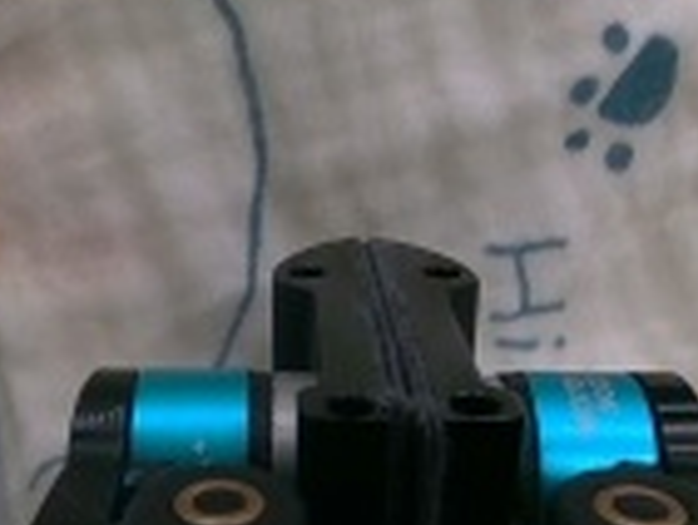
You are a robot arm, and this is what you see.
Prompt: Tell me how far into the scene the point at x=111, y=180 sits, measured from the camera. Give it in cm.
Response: about 9.6 cm

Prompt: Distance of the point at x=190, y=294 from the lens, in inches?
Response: about 3.9 in

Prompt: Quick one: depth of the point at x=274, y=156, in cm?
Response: about 10.2 cm

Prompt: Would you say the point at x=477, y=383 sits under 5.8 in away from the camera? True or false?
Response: true

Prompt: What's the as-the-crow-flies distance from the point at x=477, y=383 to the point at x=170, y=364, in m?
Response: about 0.031 m

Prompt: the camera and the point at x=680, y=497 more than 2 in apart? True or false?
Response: true

